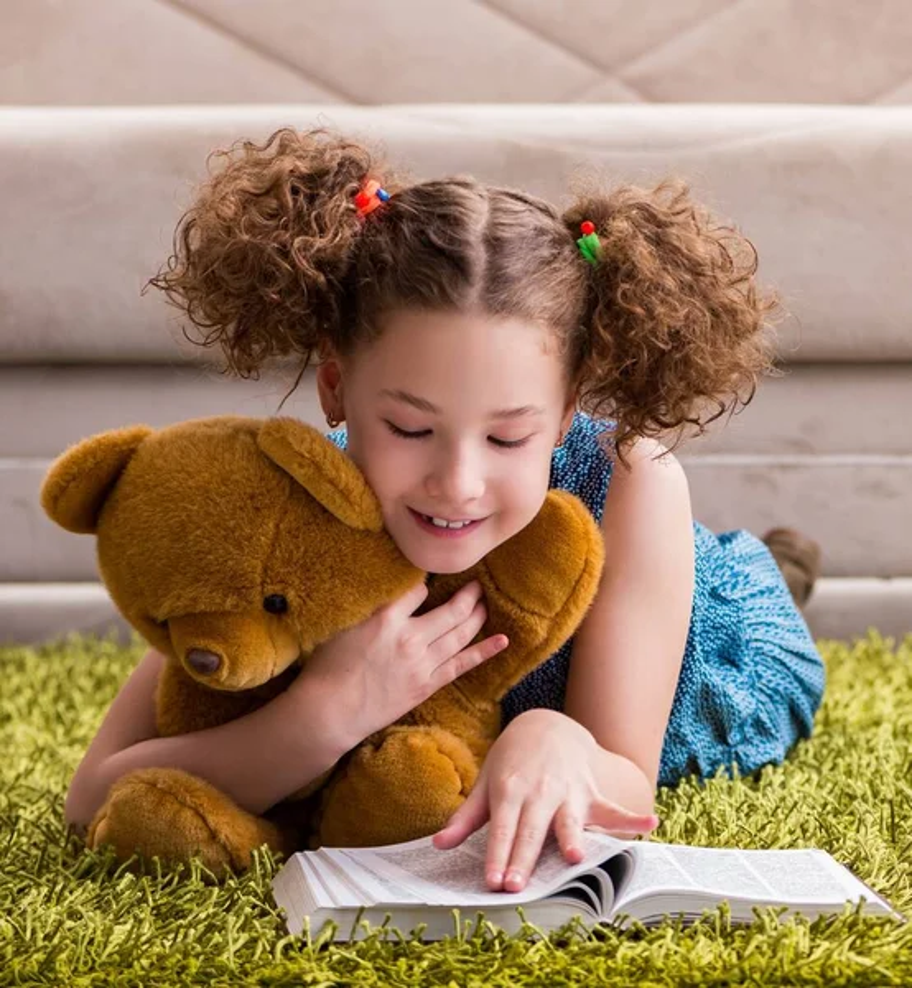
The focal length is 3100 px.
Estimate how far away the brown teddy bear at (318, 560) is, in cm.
167.1
